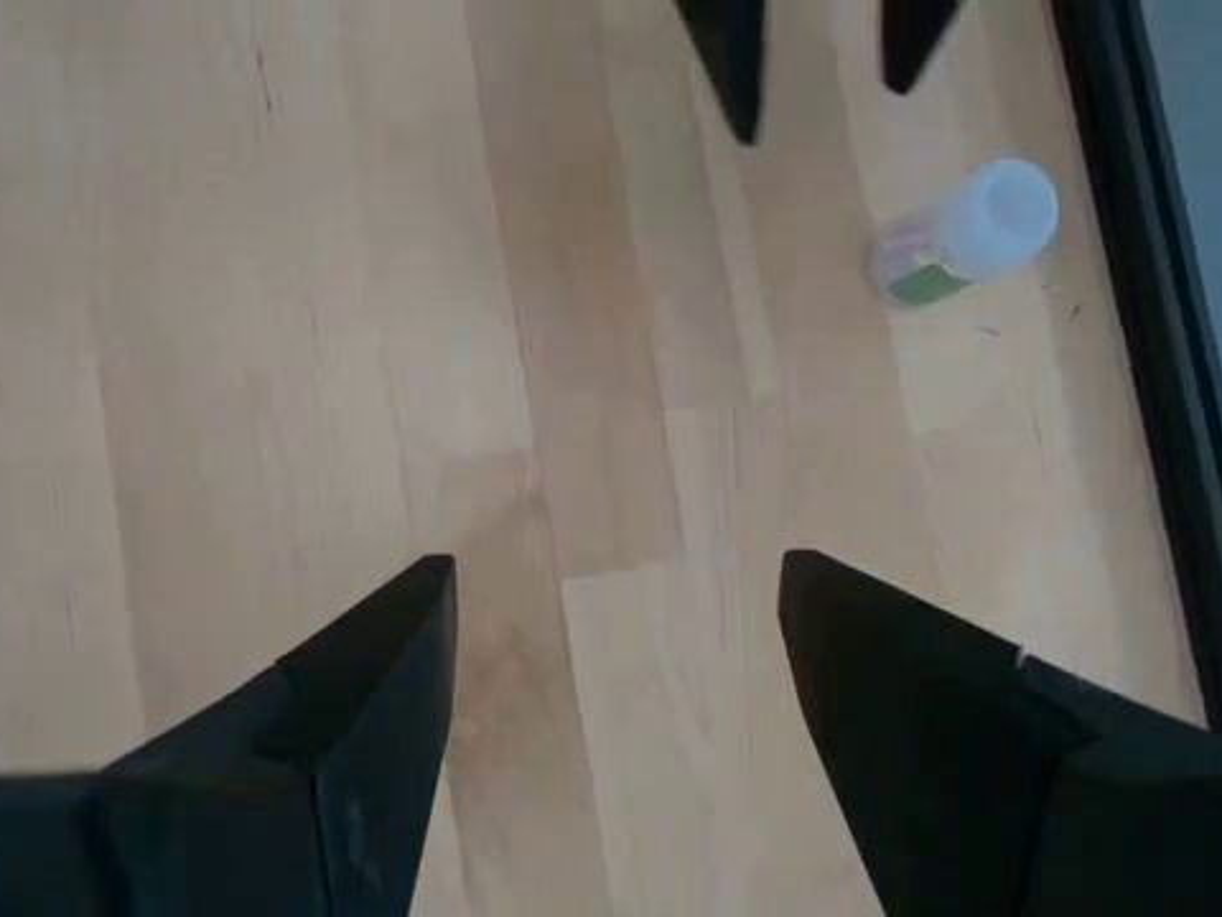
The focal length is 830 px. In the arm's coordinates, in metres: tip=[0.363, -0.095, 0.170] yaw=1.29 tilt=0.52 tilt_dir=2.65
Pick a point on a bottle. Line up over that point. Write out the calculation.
Bottle: at (968, 230)
Where the gripper would land: (517, 589)
Offset right in the picture ≈ 0.139 m
Offset up in the picture ≈ 0.114 m
Picture right, in the arm's axes = (cos(yaw), sin(yaw)) = (cos(1.29), sin(1.29)) = (0.277, 0.961)
Picture up, in the arm's axes = (-sin(yaw), cos(yaw)) = (-0.961, 0.277)
Move = offset right * picture right + offset up * picture up = 0.139 * (0.277, 0.961) + 0.114 * (-0.961, 0.277) = (-0.071, 0.165) m
Goal = tip + move = (0.363, -0.095) + (-0.071, 0.165) = (0.292, 0.070) m
Distance to move = sqrt((-0.071)^2 + 0.165^2) = 0.180 m
Lined up before moving (within 0.02 m)? 0.180 >= 0.02, so no
